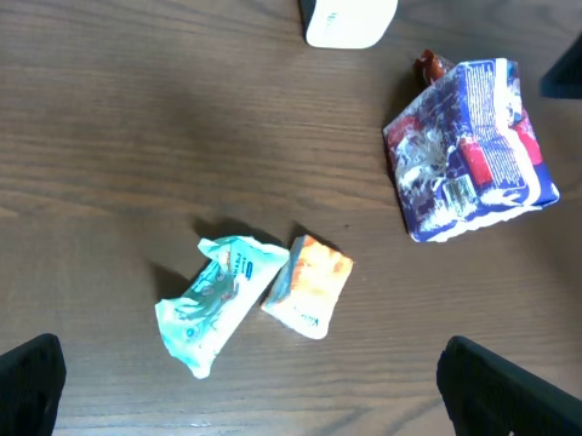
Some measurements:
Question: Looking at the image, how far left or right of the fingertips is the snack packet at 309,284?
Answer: 1.9 in to the right

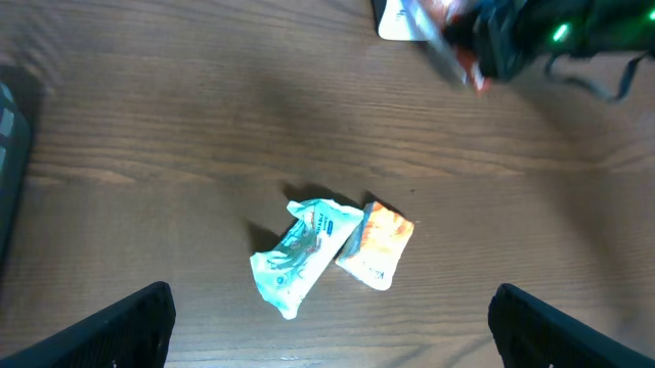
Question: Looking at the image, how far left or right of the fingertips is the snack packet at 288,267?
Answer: 1.5 in to the left

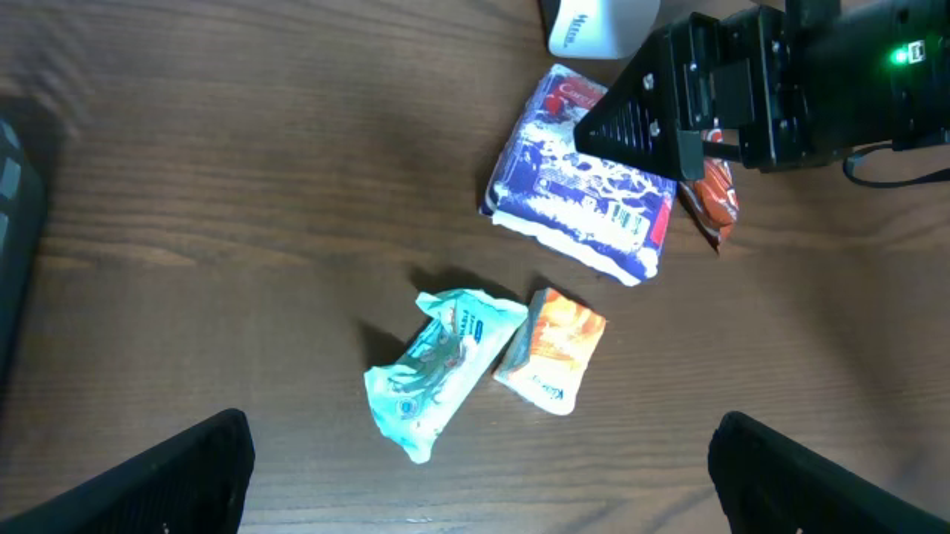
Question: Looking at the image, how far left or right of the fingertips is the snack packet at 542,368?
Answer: 1.6 in to the right

